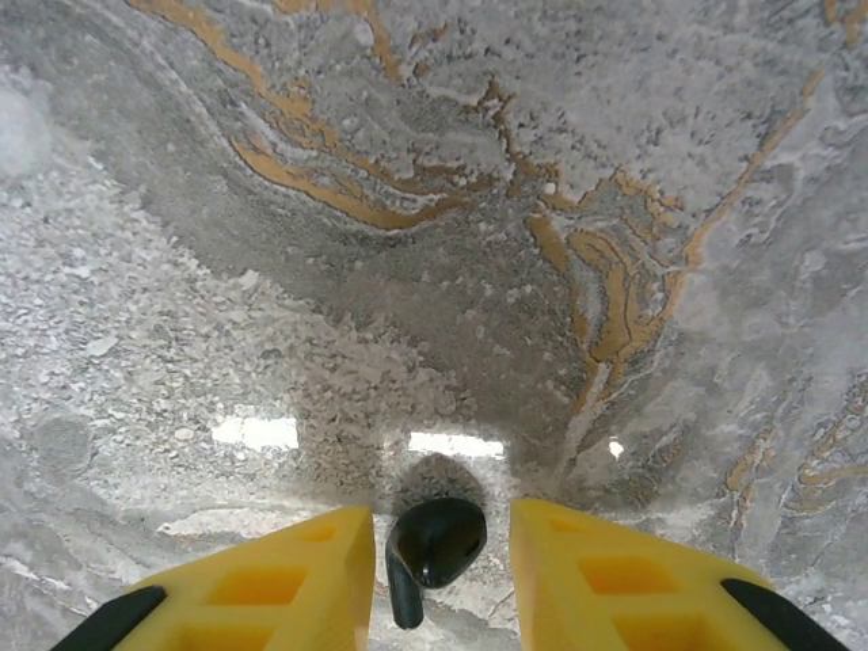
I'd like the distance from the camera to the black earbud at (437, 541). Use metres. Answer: 0.091
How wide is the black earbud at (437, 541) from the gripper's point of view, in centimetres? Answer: 1.4
